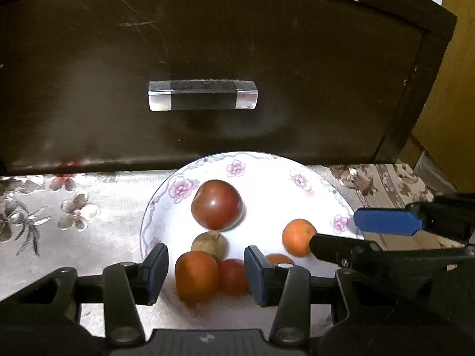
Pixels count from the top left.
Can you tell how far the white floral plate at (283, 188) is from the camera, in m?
0.264 m

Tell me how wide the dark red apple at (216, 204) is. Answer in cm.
4.2 cm

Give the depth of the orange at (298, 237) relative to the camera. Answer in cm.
21.0 cm

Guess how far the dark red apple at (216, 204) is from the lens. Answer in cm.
21.8 cm

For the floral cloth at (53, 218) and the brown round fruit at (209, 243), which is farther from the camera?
the floral cloth

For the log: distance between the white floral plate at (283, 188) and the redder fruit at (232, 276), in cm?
11.5 cm

